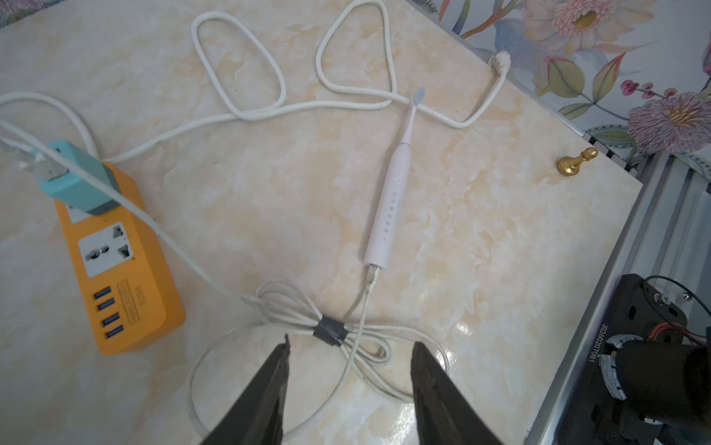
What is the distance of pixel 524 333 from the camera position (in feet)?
0.842

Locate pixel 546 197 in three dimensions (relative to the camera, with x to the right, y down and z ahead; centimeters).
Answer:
(24.4, -2.3, 31.2)

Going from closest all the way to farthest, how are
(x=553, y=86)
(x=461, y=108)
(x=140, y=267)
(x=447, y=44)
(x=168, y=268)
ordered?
(x=140, y=267) < (x=168, y=268) < (x=461, y=108) < (x=447, y=44) < (x=553, y=86)

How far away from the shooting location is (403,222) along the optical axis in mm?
281

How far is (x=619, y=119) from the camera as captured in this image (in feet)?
1.231

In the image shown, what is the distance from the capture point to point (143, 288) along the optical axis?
0.664 feet

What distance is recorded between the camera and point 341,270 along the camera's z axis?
257 mm

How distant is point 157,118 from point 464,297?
387mm

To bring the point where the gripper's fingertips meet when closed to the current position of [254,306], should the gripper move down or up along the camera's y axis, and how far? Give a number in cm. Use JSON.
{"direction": "down", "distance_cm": 2.9}

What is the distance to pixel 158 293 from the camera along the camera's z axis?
7.99 inches

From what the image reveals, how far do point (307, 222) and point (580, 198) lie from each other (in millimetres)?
344

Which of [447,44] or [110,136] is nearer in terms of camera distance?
[110,136]

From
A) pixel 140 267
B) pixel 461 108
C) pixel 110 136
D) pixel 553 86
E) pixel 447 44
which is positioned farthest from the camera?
pixel 553 86

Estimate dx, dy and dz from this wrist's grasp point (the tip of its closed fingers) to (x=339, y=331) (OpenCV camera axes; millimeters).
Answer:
(-11, 45, 126)

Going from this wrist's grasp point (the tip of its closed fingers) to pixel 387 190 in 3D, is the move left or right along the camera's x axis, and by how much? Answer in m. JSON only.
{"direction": "right", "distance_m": 0.038}

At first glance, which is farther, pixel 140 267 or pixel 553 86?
pixel 553 86

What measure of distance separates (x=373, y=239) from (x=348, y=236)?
0.100 feet

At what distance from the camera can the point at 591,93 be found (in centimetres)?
37.9

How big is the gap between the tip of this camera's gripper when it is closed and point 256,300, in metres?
0.170

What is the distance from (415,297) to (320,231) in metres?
0.118

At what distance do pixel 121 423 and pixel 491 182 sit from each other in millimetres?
422

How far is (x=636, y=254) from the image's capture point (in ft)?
0.988

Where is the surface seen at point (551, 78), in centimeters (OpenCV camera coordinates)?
(32.1, -20.8, 40.0)

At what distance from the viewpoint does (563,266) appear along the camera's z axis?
285 mm

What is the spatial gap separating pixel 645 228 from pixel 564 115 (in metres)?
0.205

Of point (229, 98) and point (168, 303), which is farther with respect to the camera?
point (229, 98)

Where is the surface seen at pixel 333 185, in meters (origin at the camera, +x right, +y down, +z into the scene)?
(-0.021, -0.033, 0.285)
